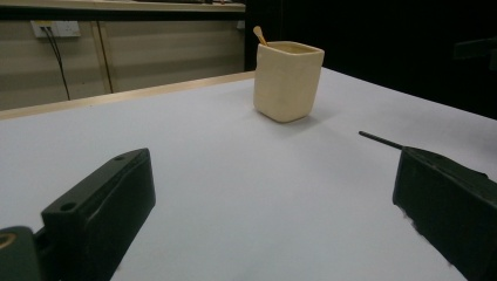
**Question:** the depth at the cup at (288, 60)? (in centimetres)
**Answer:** Roughly 35.3 cm from the viewpoint.

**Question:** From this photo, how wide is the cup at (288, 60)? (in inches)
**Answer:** That'd be about 3.9 in.

